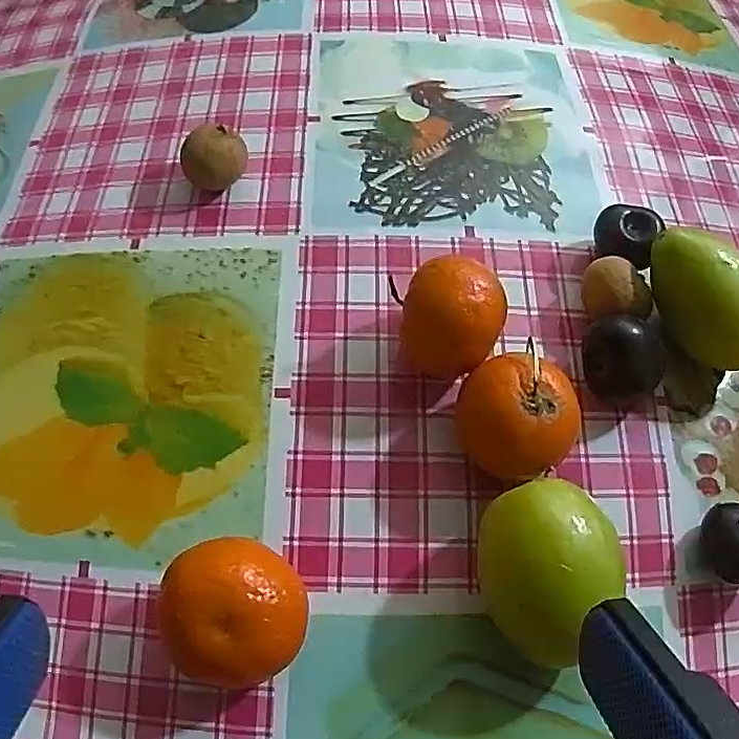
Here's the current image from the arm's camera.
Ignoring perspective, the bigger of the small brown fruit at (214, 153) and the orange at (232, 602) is the orange.
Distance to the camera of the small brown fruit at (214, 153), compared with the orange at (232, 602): farther.
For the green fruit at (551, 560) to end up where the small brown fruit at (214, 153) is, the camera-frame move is 0.09 metres left, 0.13 metres up and 0.07 metres forward.
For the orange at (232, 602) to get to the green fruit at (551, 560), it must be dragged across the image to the right.
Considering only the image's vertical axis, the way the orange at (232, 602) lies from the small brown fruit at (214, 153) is down.
